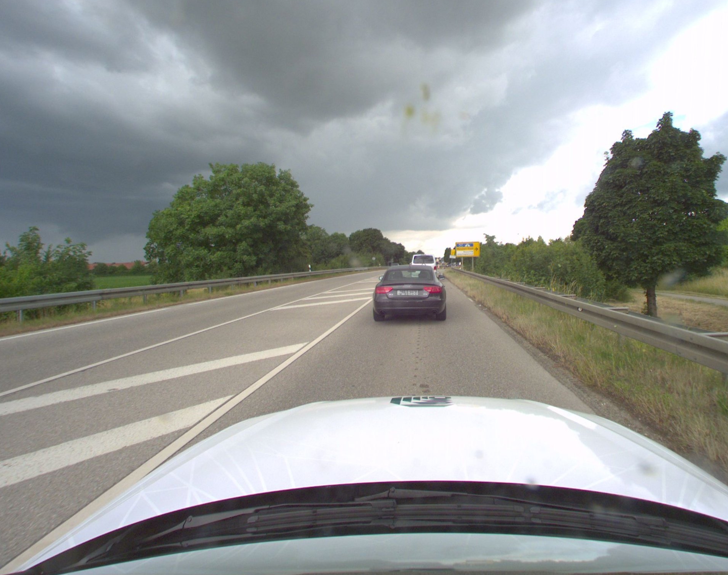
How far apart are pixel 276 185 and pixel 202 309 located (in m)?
19.1

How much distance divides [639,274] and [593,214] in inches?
123

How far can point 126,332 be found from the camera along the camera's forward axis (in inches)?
356

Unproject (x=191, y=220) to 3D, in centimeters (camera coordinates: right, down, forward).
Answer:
(-1187, -475, 2775)

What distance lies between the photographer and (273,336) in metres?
8.01

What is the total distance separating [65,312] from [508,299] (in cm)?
1400

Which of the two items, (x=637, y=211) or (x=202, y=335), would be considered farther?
(x=637, y=211)

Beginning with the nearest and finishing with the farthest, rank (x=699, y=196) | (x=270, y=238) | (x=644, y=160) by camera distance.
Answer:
(x=699, y=196), (x=644, y=160), (x=270, y=238)

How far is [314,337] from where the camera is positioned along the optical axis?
7.75 m

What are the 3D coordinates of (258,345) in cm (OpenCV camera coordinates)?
(-187, 102, 728)

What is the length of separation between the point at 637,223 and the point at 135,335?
16.3 meters

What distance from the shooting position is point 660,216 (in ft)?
40.9

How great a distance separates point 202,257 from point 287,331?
2072cm

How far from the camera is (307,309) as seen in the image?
477 inches

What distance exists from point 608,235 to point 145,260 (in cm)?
3089

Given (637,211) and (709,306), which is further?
(709,306)

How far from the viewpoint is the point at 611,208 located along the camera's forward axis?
13805mm

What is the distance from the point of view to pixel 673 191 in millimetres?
12133

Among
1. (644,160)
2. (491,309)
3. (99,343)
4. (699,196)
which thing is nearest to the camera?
(99,343)

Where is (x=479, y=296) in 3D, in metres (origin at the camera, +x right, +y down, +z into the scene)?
(4.30, 0.34, 13.34)

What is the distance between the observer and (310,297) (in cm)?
1607

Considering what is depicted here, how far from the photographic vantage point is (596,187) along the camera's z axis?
16.0 m

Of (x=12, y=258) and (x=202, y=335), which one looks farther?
(x=12, y=258)
